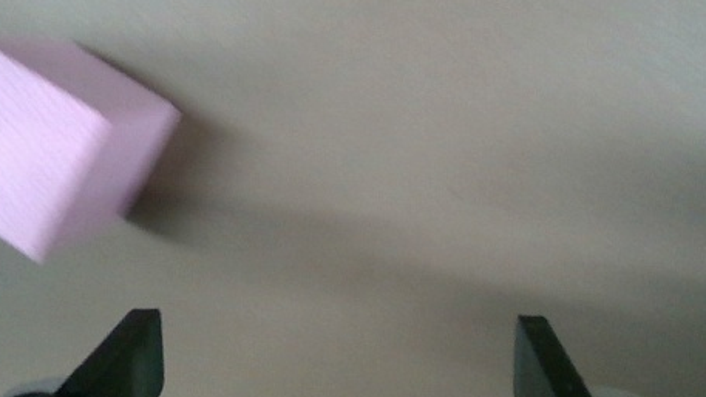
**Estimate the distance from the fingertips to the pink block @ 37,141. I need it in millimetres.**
133

